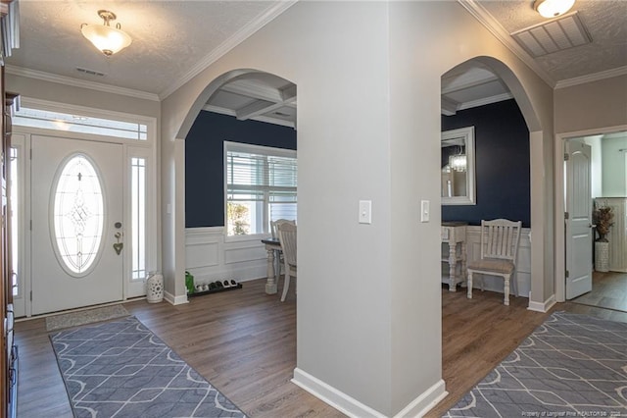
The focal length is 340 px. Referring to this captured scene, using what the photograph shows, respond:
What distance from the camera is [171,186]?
4203mm

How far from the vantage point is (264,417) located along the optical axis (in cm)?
194

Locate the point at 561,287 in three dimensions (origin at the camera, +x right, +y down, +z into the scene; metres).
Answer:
(2.96, 0.93, 4.09)

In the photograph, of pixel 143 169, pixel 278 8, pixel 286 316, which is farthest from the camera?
pixel 143 169

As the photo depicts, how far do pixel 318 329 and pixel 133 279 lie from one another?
3199mm

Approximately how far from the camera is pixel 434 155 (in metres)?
2.11

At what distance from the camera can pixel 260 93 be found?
433 cm

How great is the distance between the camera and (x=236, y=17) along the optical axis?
2.67 m

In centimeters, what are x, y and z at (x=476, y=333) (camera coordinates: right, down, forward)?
(149, 113, 314)

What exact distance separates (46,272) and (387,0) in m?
4.28

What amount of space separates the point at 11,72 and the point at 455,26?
4300mm

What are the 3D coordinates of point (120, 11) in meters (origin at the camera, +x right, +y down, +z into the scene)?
(-1.46, -1.49, 2.59)

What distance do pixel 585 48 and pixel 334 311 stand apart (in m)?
3.40

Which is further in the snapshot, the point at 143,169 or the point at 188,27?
the point at 143,169

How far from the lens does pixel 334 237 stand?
2.08 m

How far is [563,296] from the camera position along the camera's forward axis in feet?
13.4

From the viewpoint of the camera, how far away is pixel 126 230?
169 inches

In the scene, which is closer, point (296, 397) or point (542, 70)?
point (296, 397)

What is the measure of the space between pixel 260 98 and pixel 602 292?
16.9 ft

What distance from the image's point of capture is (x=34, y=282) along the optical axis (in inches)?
146

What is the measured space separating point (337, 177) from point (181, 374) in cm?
177

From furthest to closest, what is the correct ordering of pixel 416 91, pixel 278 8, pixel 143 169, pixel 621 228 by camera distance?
pixel 621 228
pixel 143 169
pixel 278 8
pixel 416 91

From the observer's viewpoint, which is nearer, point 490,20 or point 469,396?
point 469,396
